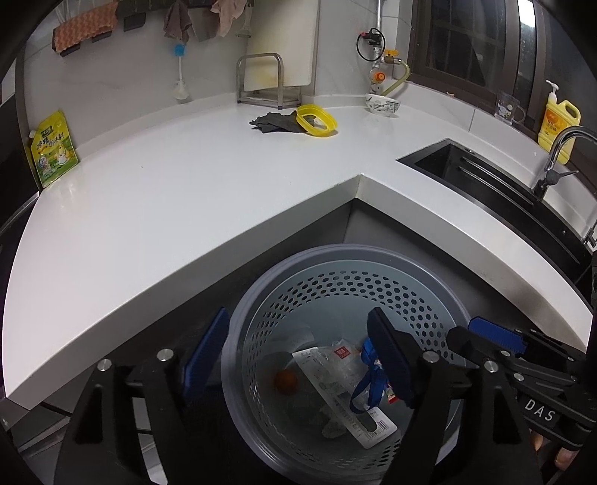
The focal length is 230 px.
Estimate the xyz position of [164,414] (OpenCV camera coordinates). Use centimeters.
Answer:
(-3.8, 4.6, 4.4)

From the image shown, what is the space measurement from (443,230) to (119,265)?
317 millimetres

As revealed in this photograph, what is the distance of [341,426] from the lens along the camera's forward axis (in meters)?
0.235

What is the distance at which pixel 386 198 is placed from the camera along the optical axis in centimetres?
25.7

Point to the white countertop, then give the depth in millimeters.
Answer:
(187, 179), 241 millimeters

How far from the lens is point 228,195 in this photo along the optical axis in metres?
0.215

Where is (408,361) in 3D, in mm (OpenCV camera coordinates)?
(42, 42, 73)

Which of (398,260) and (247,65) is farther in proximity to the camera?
(247,65)

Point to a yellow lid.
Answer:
(317, 120)

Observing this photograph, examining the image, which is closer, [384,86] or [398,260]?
[398,260]

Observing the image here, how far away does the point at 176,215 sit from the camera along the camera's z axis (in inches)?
7.50

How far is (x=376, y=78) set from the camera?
0.572m

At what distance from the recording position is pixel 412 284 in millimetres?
263

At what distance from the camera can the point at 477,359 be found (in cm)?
9.8

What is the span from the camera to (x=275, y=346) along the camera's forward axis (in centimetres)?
30.0

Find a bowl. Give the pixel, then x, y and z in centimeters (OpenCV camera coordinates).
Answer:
(383, 104), at (24.9, -43.2, 54.4)

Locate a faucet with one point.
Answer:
[552, 156]

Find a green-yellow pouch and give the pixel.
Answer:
(54, 149)

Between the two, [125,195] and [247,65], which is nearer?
[125,195]

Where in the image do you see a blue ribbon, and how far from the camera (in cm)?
(368, 376), 28.2 cm

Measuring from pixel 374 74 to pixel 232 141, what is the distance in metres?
0.591

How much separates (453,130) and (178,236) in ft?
2.641
